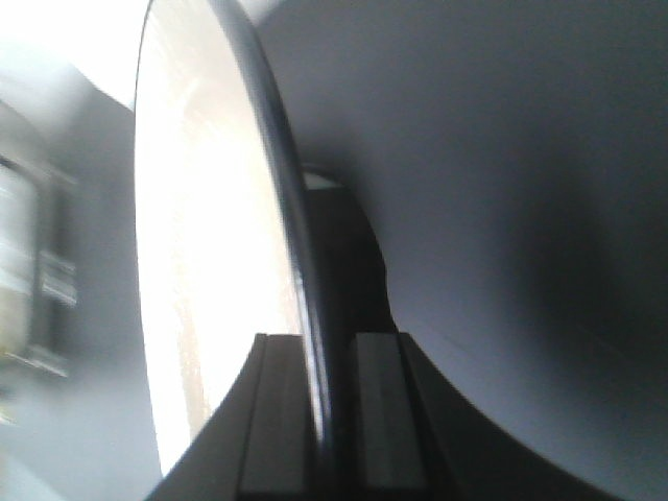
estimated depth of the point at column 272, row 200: 17.4 centimeters.
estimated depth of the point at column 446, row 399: 8.5 centimeters.
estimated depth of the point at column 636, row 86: 23.9 centimeters.
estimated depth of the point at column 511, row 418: 26.5 centimeters.
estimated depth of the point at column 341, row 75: 42.1 centimeters.
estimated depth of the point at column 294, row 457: 7.5 centimeters.
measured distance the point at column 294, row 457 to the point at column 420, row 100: 30.4 centimeters.
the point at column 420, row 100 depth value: 34.7 centimeters.
